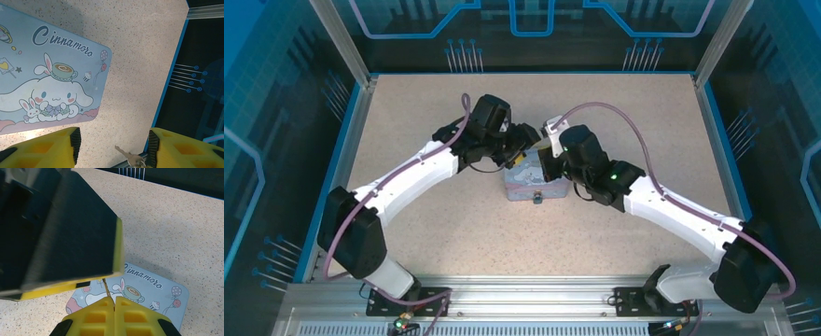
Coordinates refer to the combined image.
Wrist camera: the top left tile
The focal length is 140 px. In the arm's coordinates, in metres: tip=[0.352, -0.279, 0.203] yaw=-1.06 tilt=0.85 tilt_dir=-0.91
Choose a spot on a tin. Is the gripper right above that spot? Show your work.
Tin: at (52, 77)
Where the gripper would land: (44, 90)
Offset right in the image ≈ 0.012 m
Offset up in the image ≈ 0.013 m
Image right, in the arm's axes = (cos(yaw), sin(yaw)) = (cos(-1.06), sin(-1.06)) = (0.489, -0.872)
Image up, in the arm's axes = (-sin(yaw), cos(yaw)) = (0.872, 0.489)
Move = offset right × image right + offset up × image up = 0.012 × (0.489, -0.872) + 0.013 × (0.872, 0.489) = (0.017, -0.004) m
Goal = tip + move = (0.352, -0.279) + (0.017, -0.004) = (0.369, -0.283) m
Length of the move = √(0.017² + (-0.004)²) = 0.017 m
Lined up (within 0.02 m)? 0.017 < 0.02, so yes
